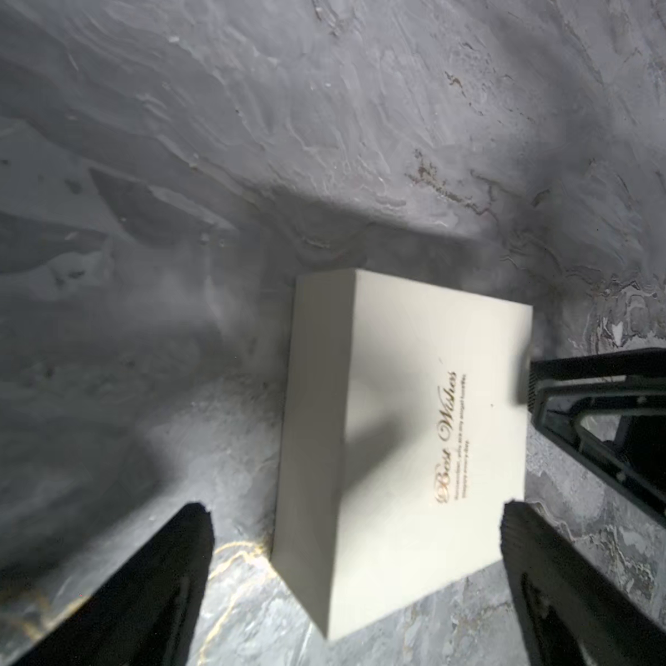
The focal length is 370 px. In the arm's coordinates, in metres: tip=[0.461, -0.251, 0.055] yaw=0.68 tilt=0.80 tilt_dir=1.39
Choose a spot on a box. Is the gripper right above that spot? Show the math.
Box: pixel (409, 432)
Spot straight below the gripper: (346, 517)
Offset right in the picture ≈ 0.023 m
Offset up in the picture ≈ 0.017 m
Picture right, in the arm's axes = (cos(yaw), sin(yaw)) = (cos(0.68), sin(0.68)) = (0.778, 0.629)
Picture up, in the arm's axes = (-sin(yaw), cos(yaw)) = (-0.629, 0.778)
Move = offset right * picture right + offset up * picture up = 0.023 * (0.778, 0.629) + 0.017 * (-0.629, 0.778) = (0.007, 0.028) m
New position = tip + move = (0.461, -0.251) + (0.007, 0.028) = (0.468, -0.223) m
Length of the move = sqrt(0.007^2 + 0.028^2) = 0.029 m
Lined up (within 0.02 m)? 0.029 >= 0.02, so no
